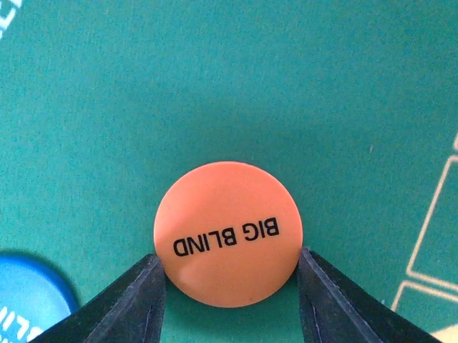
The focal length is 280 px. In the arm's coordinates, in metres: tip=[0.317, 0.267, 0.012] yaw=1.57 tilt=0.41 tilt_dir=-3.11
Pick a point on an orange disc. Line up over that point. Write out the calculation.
Orange disc: at (227, 225)
Where the gripper would land: (231, 268)
Error right in the picture: about -0.001 m
Error up in the picture: about 0.017 m
Picture right, in the arm's axes = (cos(yaw), sin(yaw)) = (cos(1.57), sin(1.57)) = (0.001, 1.000)
Picture up, in the arm's axes = (-sin(yaw), cos(yaw)) = (-1.000, 0.001)
Move = error right * picture right + error up * picture up = -0.001 * (0.001, 1.000) + 0.017 * (-1.000, 0.001) = (-0.017, -0.001) m
Goal = tip + move = (0.317, 0.267) + (-0.017, -0.001) = (0.300, 0.266) m
Distance to move = sqrt((-0.017)^2 + (-0.001)^2) = 0.017 m
Lined up already (within 0.02 m)? 0.017 < 0.02, so yes
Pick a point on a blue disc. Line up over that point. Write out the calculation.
Blue disc: at (37, 299)
Where the gripper would land: (231, 268)
Error right in the picture: about -0.065 m
Error up in the picture: about -0.008 m
Picture right, in the arm's axes = (cos(yaw), sin(yaw)) = (cos(1.57), sin(1.57)) = (0.001, 1.000)
Picture up, in the arm's axes = (-sin(yaw), cos(yaw)) = (-1.000, 0.001)
Move = error right * picture right + error up * picture up = -0.065 * (0.001, 1.000) + (-0.008) * (-1.000, 0.001) = (0.008, -0.065) m
Goal = tip + move = (0.317, 0.267) + (0.008, -0.065) = (0.325, 0.202) m
Distance to move = sqrt(0.008^2 + (-0.065)^2) = 0.065 m
Lined up already (within 0.02 m)? 0.065 >= 0.02, so no
